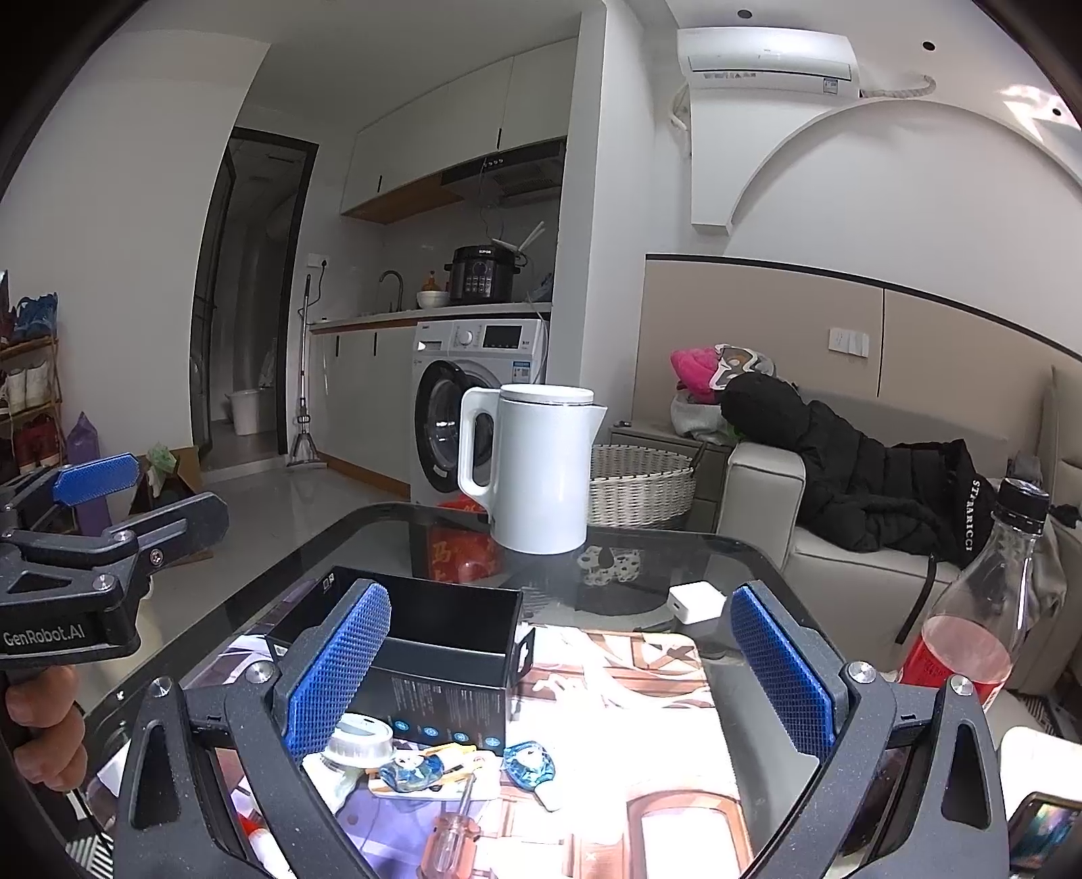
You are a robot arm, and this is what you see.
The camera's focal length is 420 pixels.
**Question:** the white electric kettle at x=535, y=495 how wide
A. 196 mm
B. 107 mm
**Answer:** A

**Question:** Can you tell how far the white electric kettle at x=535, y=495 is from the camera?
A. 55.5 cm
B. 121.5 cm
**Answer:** A

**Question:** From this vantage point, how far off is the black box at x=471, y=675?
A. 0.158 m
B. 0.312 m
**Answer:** B

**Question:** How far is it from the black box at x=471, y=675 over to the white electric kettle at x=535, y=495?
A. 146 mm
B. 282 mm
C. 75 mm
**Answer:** B

